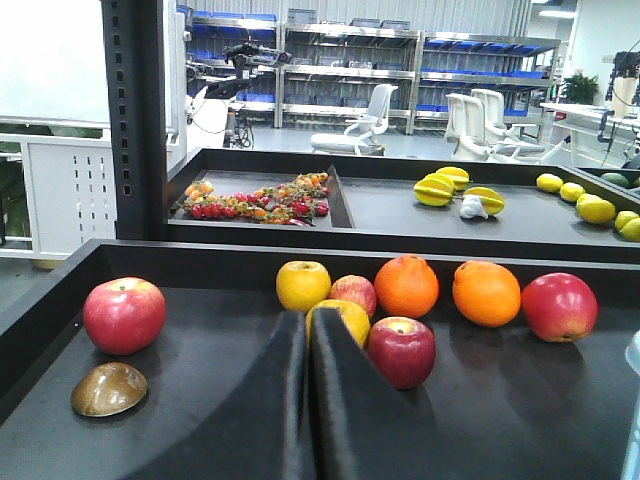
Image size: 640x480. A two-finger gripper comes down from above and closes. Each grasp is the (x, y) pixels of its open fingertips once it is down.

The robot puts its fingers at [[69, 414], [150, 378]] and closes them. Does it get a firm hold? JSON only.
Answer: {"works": true}

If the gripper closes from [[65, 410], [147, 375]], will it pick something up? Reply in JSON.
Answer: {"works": true}

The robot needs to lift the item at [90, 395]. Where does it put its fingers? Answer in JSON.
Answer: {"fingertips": [[62, 404], [153, 381]]}

